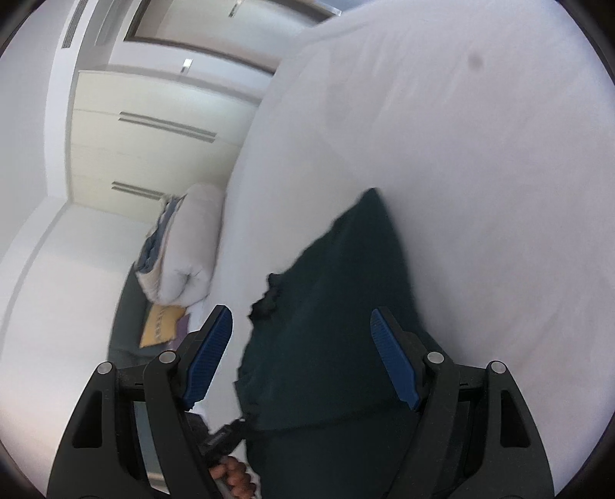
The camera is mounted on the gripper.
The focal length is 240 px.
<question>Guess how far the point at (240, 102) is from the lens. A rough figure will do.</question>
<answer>1644 mm</answer>
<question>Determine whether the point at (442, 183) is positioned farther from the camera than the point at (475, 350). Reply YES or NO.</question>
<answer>YES</answer>
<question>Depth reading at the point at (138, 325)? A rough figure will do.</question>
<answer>1463 mm</answer>
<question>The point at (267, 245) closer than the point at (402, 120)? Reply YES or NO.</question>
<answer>NO</answer>
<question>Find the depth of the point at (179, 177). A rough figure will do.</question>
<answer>2029 mm</answer>
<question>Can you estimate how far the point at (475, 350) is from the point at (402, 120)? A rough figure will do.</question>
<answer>198 mm</answer>
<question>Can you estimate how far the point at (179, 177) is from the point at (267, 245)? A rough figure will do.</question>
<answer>2079 mm</answer>
